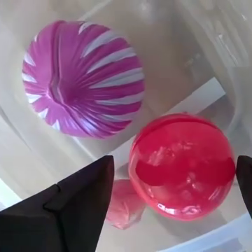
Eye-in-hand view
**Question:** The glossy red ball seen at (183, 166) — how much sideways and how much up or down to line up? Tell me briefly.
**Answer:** 0 mm to the right and 5 mm up.

